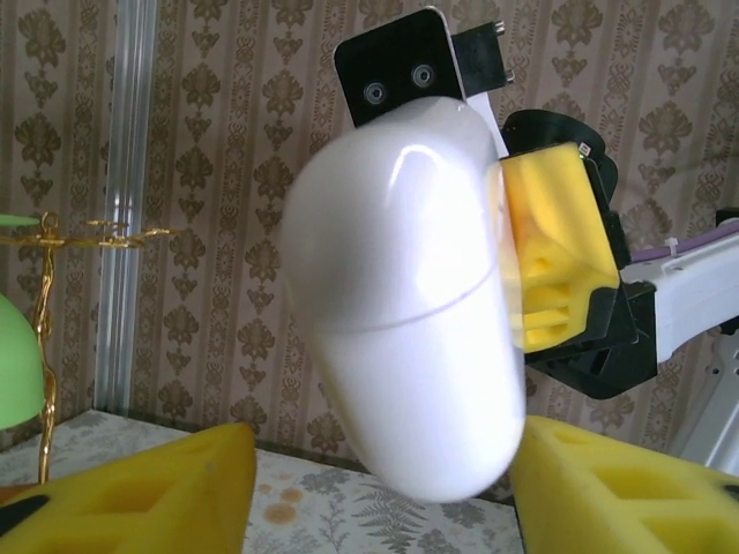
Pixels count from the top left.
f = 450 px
Work out how far the surface at (223, 478) is from the camera's viewpoint.
A: 79 mm
B: 156 mm
C: 310 mm
Answer: A
camera to the surface at (196, 75) longer than camera to the surface at (550, 126)?
A: Yes
B: No
Answer: A
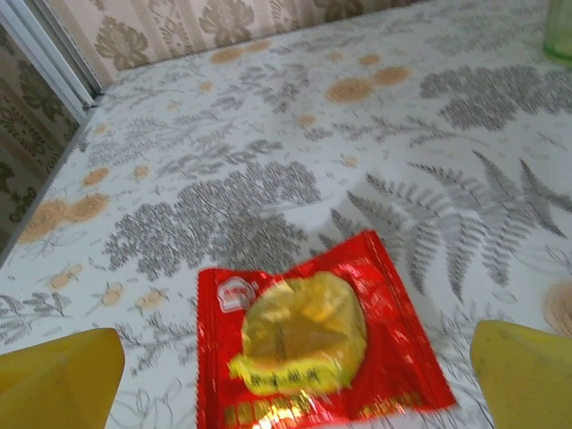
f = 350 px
Work out how far the surface at (179, 220) is from the camera's viewpoint.
A: 145 mm
B: 426 mm
C: 85 mm
D: 249 mm
Answer: D
camera to the surface at (365, 368) longer than camera to the surface at (138, 297)?
A: No
B: Yes
Answer: A
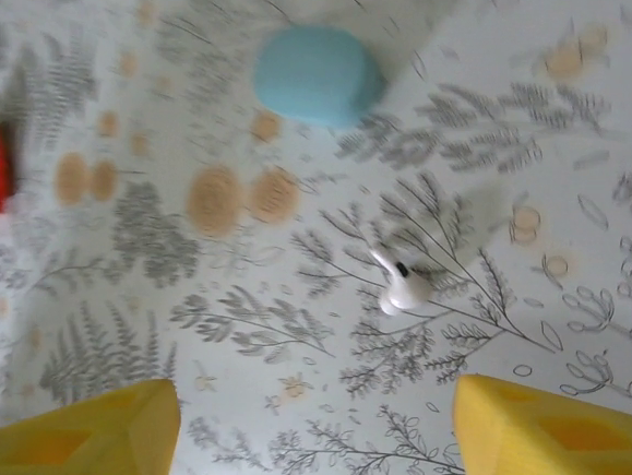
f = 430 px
Work out how far the surface at (611, 297) is from the camera's viewpoint.
A: 149 mm
B: 82 mm
Answer: A
camera to the surface at (57, 390) longer than camera to the surface at (186, 383)?
A: No
B: Yes
Answer: B
